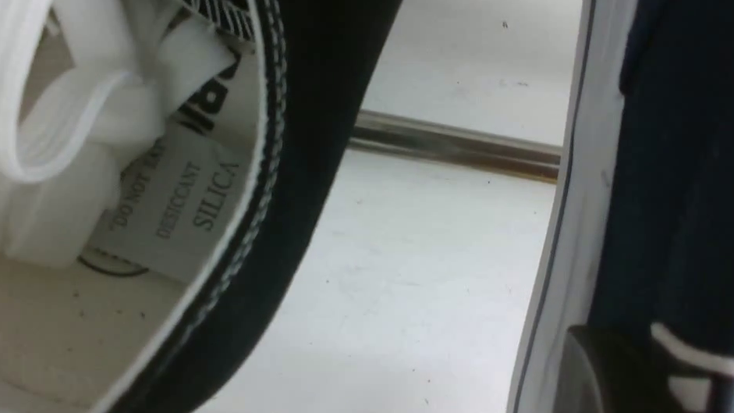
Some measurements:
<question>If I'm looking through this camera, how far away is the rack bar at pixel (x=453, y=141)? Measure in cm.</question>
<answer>approximately 26.2 centimeters</answer>
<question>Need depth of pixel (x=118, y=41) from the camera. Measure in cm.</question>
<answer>approximately 11.5 centimeters</answer>
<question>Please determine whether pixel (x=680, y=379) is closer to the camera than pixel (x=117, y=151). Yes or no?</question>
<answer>yes</answer>
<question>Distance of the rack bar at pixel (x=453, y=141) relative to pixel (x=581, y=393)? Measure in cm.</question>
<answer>approximately 16.3 centimeters</answer>
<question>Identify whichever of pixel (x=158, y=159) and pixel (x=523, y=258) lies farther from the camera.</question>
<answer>pixel (x=523, y=258)</answer>
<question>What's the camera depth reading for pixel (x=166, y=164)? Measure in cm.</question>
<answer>approximately 13.1 centimeters</answer>
